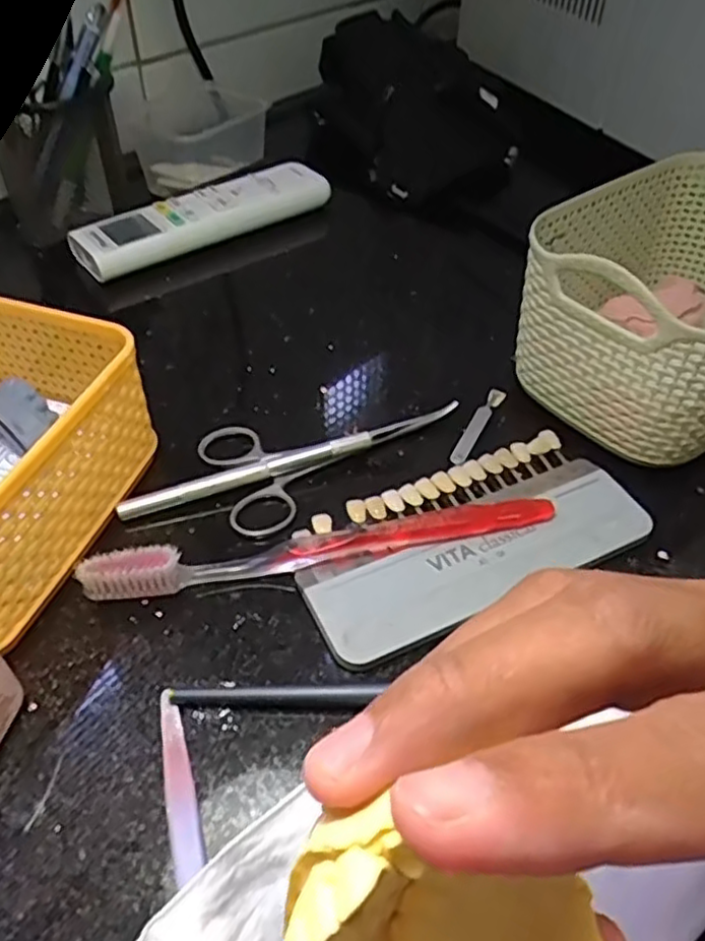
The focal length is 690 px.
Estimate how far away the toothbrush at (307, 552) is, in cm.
27.9
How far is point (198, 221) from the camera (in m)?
0.45
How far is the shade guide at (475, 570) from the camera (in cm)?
29.1
